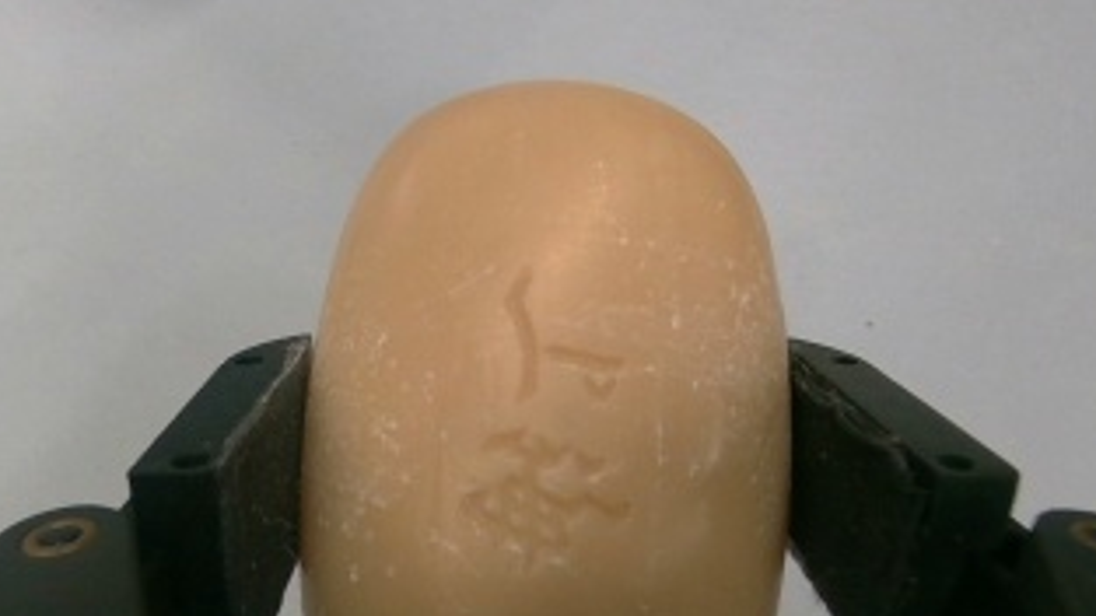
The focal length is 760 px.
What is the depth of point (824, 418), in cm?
9.0
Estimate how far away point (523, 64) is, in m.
0.189
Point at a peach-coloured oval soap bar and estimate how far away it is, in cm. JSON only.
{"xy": [548, 418], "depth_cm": 7.9}
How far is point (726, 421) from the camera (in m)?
0.084
